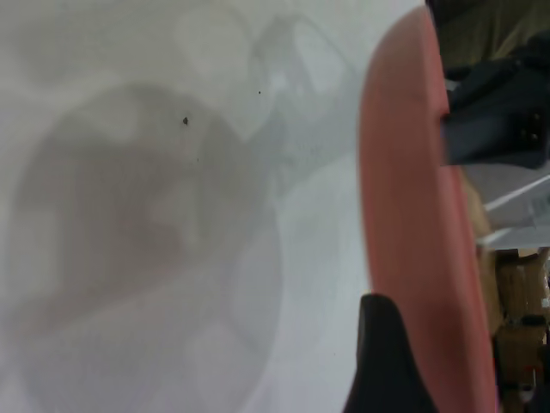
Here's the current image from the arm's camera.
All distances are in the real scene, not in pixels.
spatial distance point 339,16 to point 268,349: 317 millimeters
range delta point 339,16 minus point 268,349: 139 millimeters
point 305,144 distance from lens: 426 millimeters
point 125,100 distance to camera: 285 millimeters
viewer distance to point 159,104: 304 millimeters
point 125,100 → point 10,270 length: 108 millimeters
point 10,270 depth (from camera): 227 millimeters
